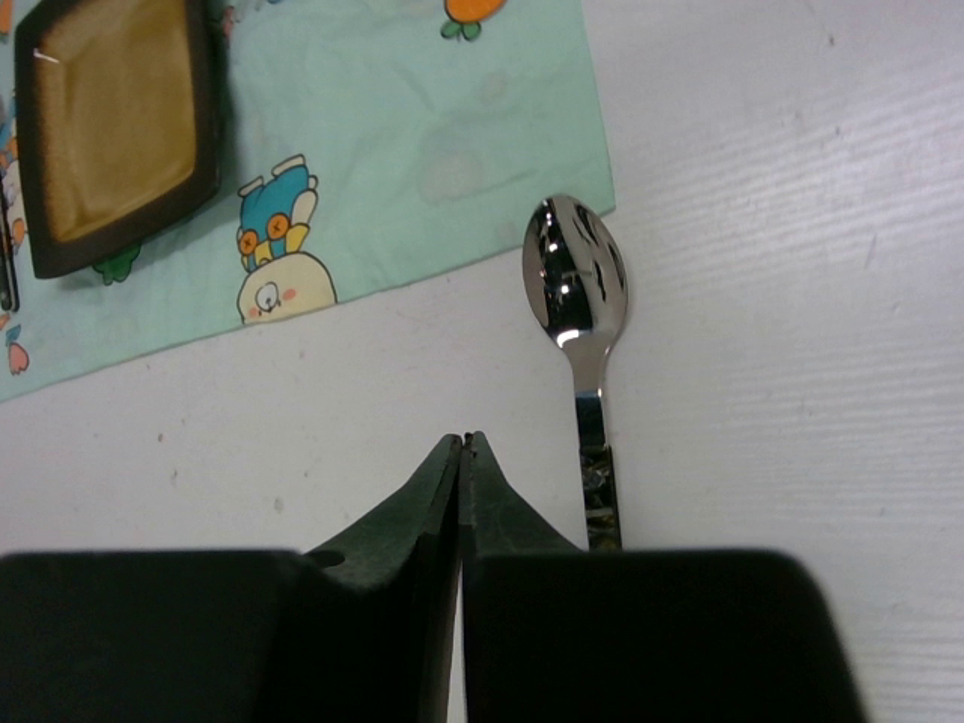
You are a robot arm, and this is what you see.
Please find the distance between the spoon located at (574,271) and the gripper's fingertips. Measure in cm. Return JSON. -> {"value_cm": 10.1}
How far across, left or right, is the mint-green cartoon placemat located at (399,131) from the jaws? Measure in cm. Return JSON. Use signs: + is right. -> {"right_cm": -3.5}
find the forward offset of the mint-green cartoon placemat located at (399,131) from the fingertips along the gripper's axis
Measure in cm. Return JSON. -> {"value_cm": 19.3}
